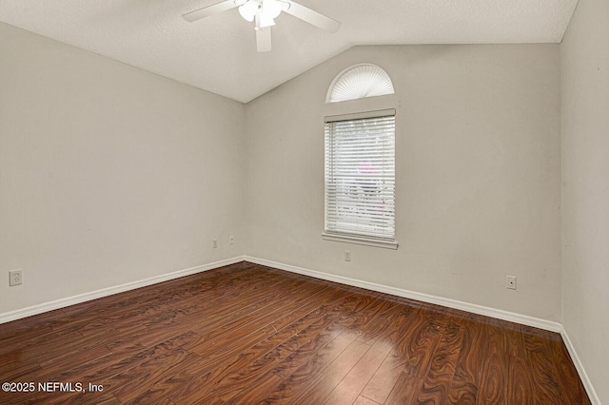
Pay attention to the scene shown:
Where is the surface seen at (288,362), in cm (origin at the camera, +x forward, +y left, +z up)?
(207, 10, -105)

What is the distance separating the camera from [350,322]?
2674 millimetres

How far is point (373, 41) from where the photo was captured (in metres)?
3.29

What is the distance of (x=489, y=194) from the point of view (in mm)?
2809

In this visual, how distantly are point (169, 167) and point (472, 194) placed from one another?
10.8 ft

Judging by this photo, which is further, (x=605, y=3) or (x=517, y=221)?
(x=517, y=221)

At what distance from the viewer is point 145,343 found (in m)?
2.30

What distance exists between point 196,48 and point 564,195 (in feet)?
11.4

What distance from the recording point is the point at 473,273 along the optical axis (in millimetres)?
2910

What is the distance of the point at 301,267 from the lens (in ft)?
13.5

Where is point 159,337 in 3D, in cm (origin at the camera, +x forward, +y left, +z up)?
(239, 110, -103)

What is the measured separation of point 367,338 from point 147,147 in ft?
9.89

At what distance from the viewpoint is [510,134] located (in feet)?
8.86

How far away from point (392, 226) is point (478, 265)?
88 centimetres

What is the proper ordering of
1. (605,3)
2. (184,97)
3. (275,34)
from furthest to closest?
(184,97), (275,34), (605,3)

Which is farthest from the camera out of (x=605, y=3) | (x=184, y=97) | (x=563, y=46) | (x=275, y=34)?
(x=184, y=97)

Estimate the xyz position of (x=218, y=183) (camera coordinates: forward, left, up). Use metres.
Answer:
(4.35, 1.19, 0.27)

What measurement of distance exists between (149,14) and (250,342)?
8.87ft

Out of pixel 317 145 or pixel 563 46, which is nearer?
pixel 563 46

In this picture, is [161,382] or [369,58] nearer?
[161,382]

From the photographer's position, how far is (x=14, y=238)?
2637 mm

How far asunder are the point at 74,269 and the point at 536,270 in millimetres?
4147

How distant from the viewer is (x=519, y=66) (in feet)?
8.70
